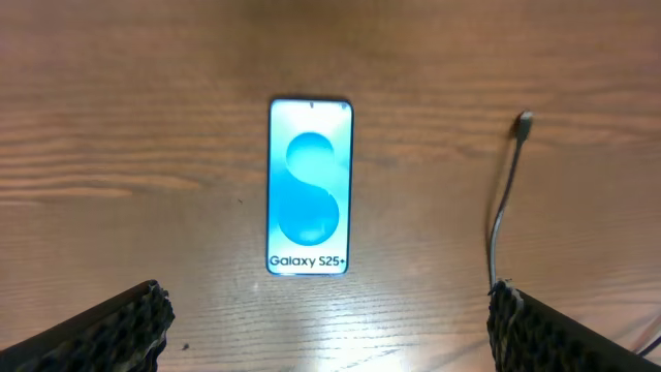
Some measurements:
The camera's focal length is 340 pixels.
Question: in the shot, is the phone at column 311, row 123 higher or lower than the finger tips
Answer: Higher

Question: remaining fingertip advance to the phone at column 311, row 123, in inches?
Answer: 8.6 in

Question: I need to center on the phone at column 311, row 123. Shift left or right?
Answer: Left

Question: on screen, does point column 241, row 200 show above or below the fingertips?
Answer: Above

